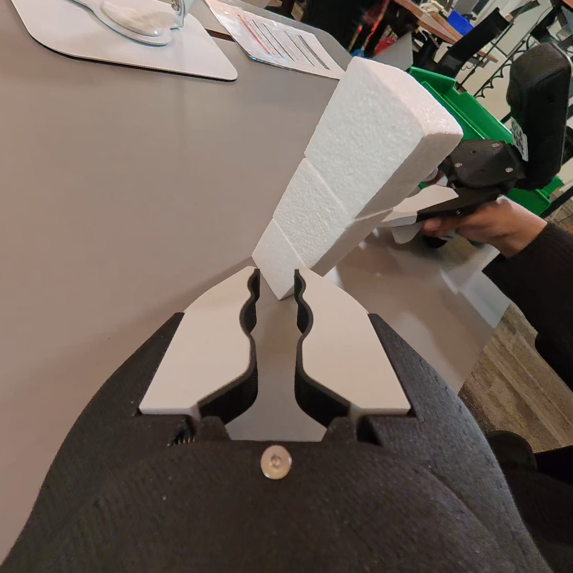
distance the green bin at (476,117) and the grey table at (108,182)
(Unit: cm) -> 64.7 cm
Which is the far one, pixel (338,77) or the grey table at (108,182)? -> pixel (338,77)
farther from camera: pixel (28,351) or the printed sheet at (279,44)? -> the printed sheet at (279,44)
Less than 20 cm between the lens and the green bin at (476,117)? Answer yes or no. -> no
Judging by depth only, is pixel (80,44) nearer to the viewer than pixel (336,401)? Answer yes or no. -> no
Guess how far pixel (144,169) is from the lens. (Unit: cm) -> 21.9 cm
